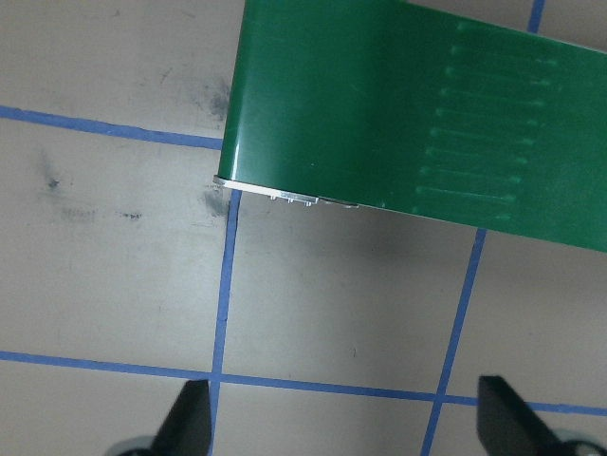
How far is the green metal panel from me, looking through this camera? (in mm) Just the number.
332
